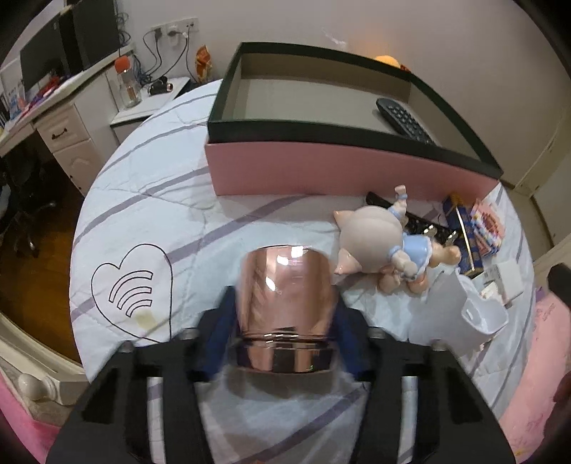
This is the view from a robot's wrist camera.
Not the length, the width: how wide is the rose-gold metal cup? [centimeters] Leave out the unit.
4.3

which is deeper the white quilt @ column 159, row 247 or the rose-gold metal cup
white quilt

